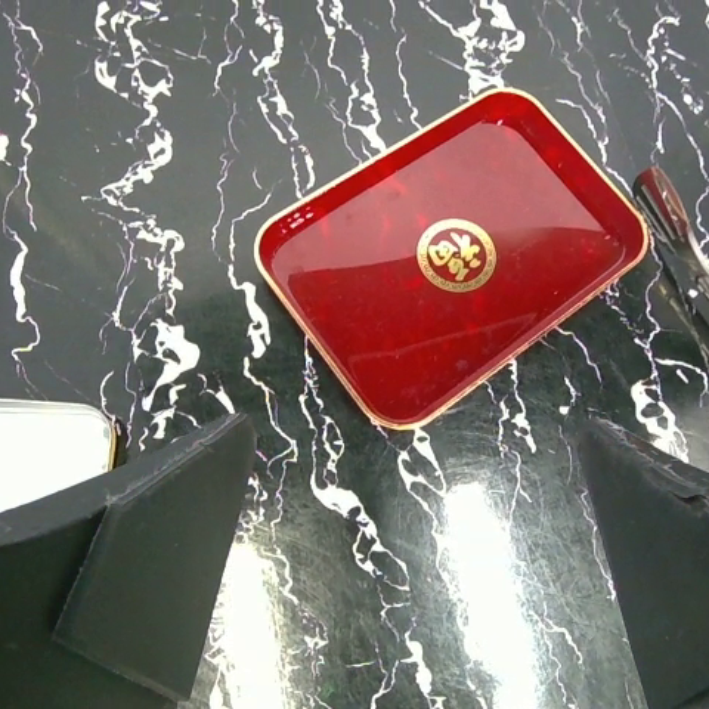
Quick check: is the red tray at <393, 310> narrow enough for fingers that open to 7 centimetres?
No
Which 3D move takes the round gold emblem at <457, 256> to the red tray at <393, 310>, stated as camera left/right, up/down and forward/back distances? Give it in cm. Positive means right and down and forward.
(-4.3, 3.9, -1.6)
